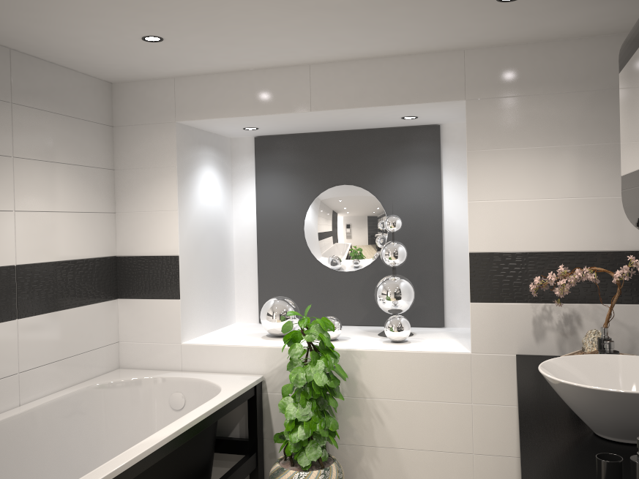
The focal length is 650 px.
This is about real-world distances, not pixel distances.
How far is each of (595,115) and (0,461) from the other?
11.2 feet

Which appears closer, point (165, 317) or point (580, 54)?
point (580, 54)

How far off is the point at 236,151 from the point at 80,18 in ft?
6.73

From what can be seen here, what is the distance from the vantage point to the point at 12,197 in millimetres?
3340

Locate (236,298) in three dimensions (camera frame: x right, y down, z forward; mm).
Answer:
(-630, 441, 4905)

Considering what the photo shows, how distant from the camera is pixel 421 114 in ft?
13.2

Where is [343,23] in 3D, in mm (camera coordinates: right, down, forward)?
(114, -1024, 3050)

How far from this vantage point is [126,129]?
4.17m

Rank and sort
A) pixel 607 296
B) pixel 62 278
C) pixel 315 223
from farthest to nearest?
pixel 315 223 → pixel 62 278 → pixel 607 296

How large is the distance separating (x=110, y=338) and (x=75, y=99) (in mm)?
1495

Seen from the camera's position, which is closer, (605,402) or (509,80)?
(605,402)

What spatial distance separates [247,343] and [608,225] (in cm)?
219

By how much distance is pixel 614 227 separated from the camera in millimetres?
3374

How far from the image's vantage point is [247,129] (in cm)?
446

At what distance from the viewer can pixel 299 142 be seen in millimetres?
4703

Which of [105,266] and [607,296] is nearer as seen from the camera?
[607,296]

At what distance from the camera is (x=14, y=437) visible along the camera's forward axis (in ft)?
10.5

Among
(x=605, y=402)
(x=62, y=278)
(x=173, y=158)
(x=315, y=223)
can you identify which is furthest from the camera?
(x=315, y=223)

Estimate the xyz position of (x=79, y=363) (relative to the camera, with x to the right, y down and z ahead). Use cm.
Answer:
(-142, 73, 384)

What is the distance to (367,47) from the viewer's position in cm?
348

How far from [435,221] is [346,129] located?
895mm

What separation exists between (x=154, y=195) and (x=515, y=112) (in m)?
2.24

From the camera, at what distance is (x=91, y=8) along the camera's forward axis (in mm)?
2763
